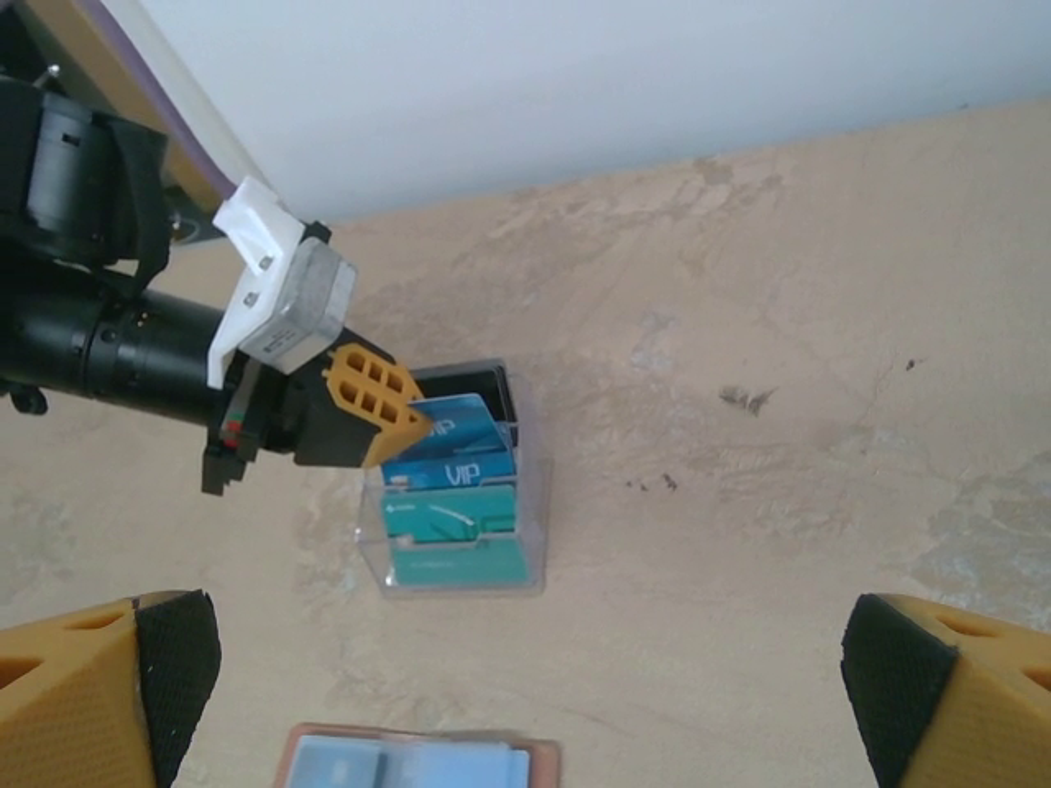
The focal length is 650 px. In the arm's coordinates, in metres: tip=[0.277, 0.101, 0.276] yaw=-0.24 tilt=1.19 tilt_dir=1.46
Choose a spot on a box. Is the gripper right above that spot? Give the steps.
Box: pixel (450, 524)
Going straight down, the gripper lands: below the picture
Gap right in the picture ≈ -0.118 m
Gap up in the picture ≈ 0.150 m
Picture right, in the arm's axes = (cos(yaw), sin(yaw)) = (cos(-0.24), sin(-0.24)) = (0.971, -0.238)
Picture up, in the arm's axes = (-sin(yaw), cos(yaw)) = (0.238, 0.971)
Move = gap right × picture right + gap up × picture up = -0.118 × (0.971, -0.238) + 0.150 × (0.238, 0.971) = (-0.079, 0.174) m
New position = tip + move = (0.277, 0.101) + (-0.079, 0.174) = (0.198, 0.275) m
Distance to move = √((-0.079)² + 0.174²) = 0.191 m
Lined up (within 0.02 m)? 0.191 ≥ 0.02, so no
